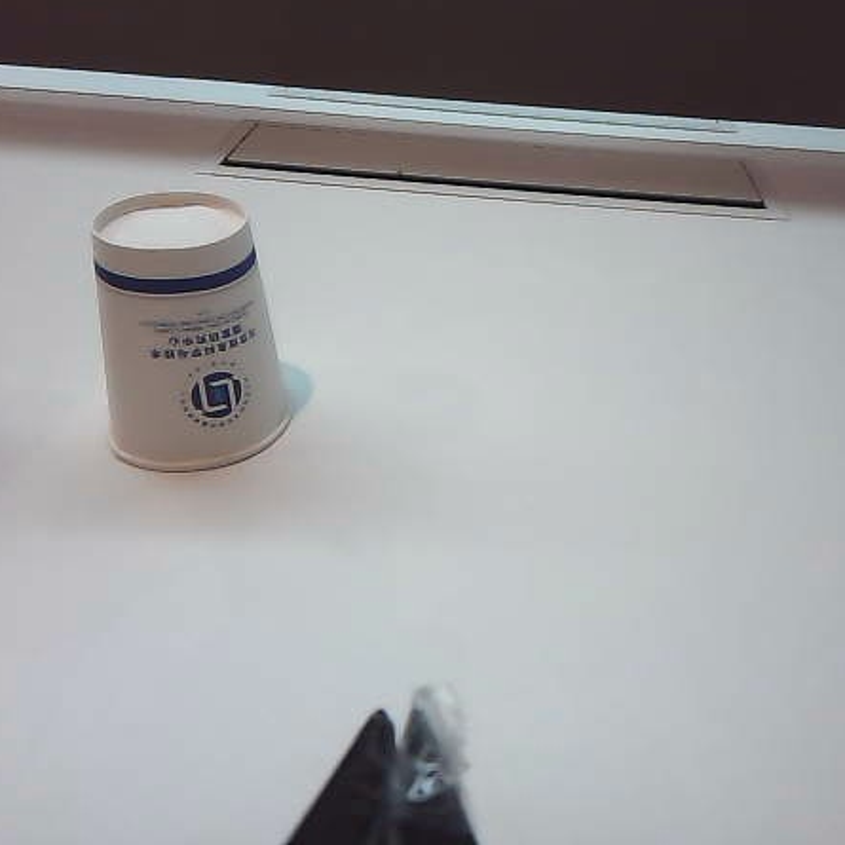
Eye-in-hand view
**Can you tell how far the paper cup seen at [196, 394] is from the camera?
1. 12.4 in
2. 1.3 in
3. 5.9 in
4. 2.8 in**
1. 12.4 in

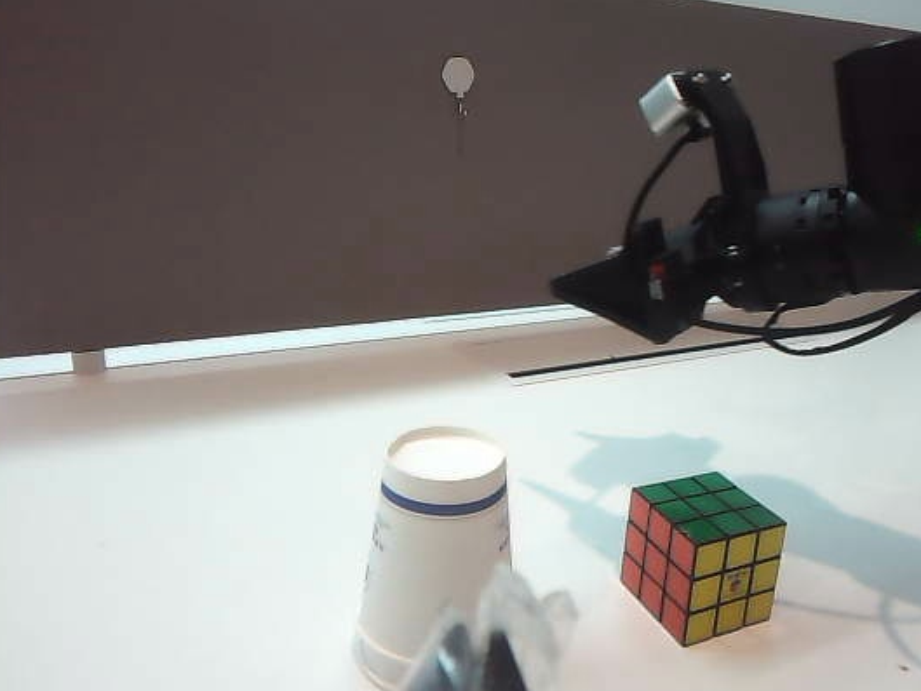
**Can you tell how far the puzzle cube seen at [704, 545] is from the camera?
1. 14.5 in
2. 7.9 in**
1. 14.5 in

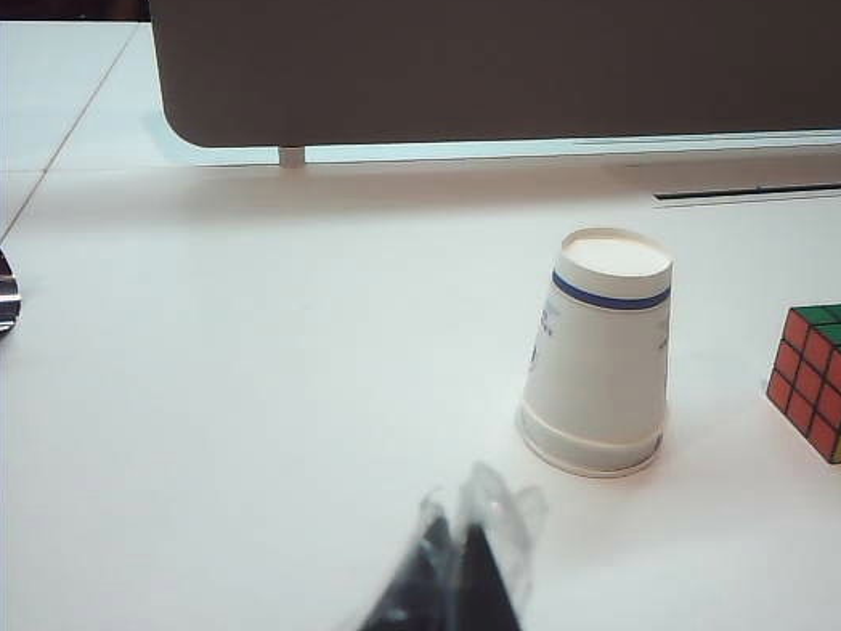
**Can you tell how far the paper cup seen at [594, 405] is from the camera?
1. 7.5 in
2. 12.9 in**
2. 12.9 in

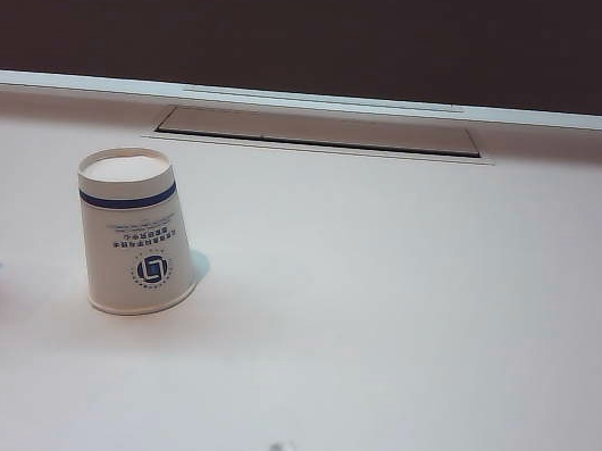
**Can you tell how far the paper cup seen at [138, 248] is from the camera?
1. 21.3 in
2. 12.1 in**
2. 12.1 in

